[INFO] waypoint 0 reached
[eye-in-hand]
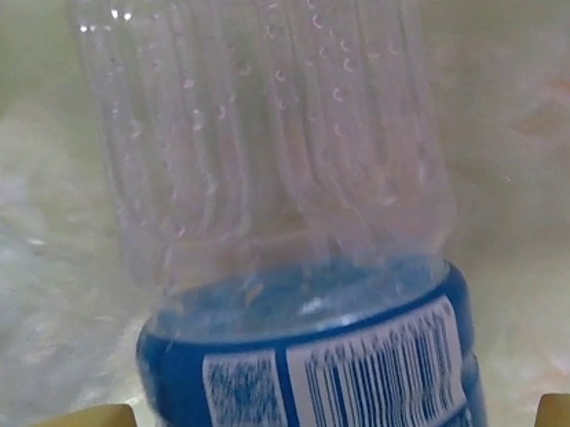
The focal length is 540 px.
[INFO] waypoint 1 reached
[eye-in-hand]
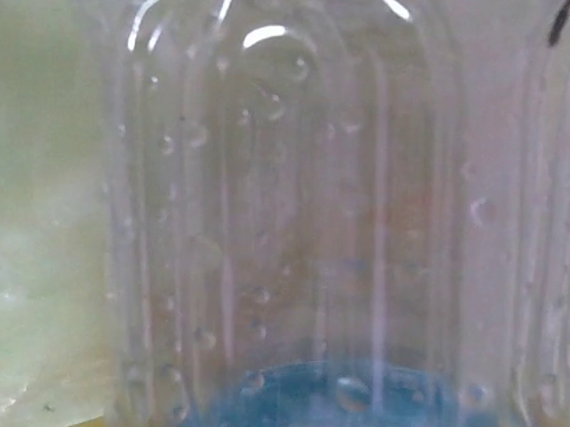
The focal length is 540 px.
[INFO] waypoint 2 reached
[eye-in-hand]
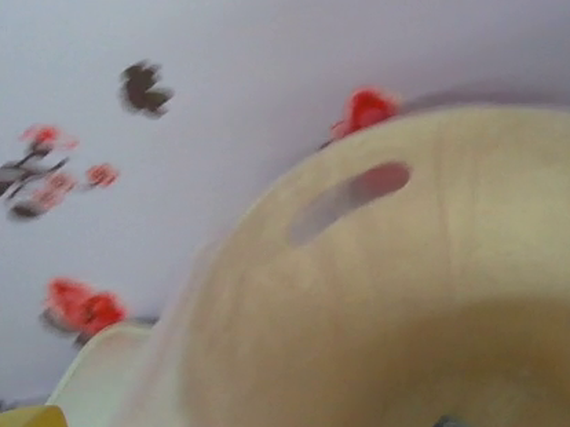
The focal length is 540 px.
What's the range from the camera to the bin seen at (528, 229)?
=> 13.6 inches.
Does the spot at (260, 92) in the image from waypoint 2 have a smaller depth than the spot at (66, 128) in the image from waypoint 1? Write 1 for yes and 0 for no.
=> 0
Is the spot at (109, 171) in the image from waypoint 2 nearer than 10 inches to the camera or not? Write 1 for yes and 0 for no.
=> 0
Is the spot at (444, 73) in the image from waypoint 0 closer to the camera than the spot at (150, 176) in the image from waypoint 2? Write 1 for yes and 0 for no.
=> 1
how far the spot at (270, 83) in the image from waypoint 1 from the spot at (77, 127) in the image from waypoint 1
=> 1.5 inches.
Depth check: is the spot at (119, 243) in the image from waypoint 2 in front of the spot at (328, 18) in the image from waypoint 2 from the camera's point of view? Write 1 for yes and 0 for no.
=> 0
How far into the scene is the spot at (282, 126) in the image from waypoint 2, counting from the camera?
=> 15.7 inches.
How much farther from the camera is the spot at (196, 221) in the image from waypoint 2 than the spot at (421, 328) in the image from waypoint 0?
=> 15.1 inches.
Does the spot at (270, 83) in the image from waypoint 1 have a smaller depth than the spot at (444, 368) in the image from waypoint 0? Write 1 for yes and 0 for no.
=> 0
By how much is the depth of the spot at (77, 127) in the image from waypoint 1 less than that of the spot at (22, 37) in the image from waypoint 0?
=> 1.2 inches.
